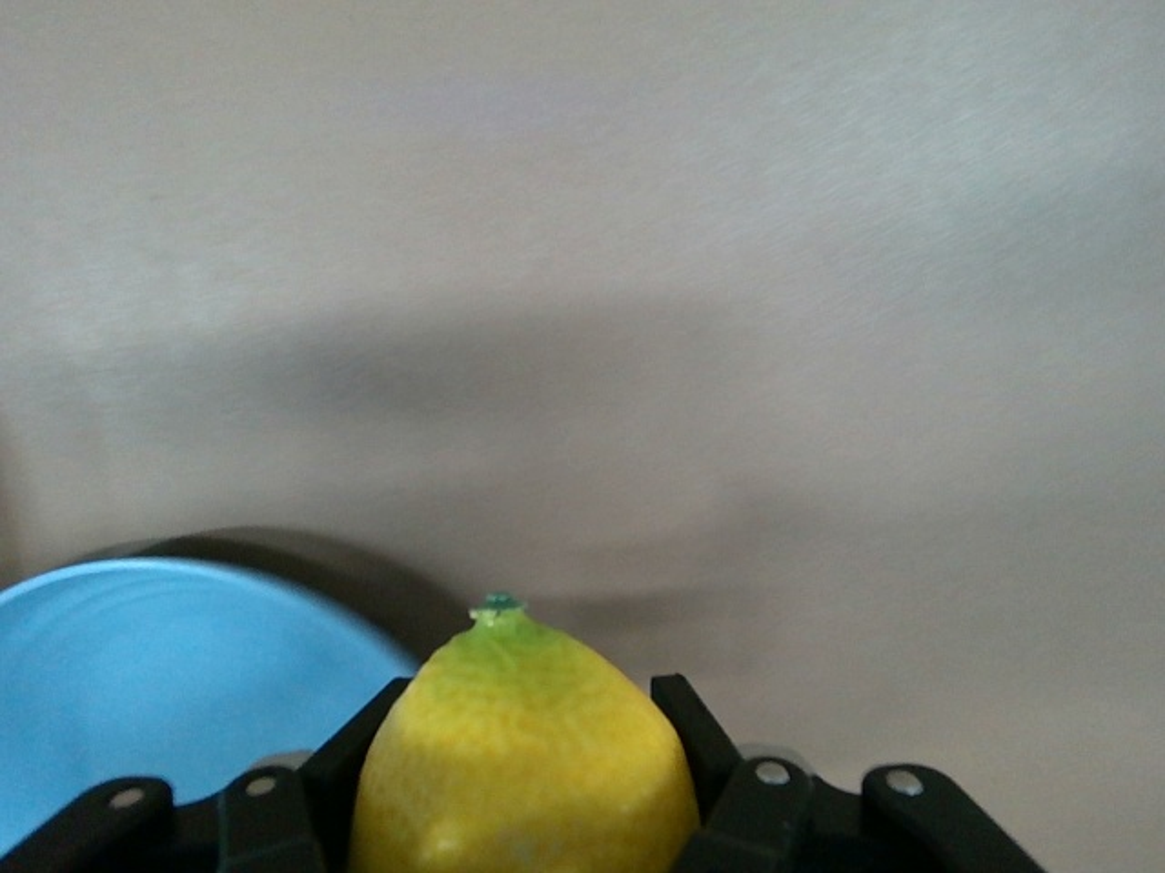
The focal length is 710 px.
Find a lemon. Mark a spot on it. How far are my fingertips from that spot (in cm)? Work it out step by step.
Where the fingertips would meet: at (540, 695), depth ≈ 16.4 cm
Lemon: at (519, 759), depth ≈ 10.4 cm
Forward = object depth − fingertip depth = 10.4 − 16.4 = -6.0 cm
Right of the fingertips ≈ 0.1 cm
Down from the fingertips ≈ -1.2 cm
Total distance = √(forward² + right² + down²) = √((-6.0)² + 0.1² + (-1.2)²) = 6.1 cm
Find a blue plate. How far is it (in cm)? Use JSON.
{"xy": [179, 672], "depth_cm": 22.5}
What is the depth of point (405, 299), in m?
0.198
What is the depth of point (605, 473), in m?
0.205
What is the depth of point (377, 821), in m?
0.104
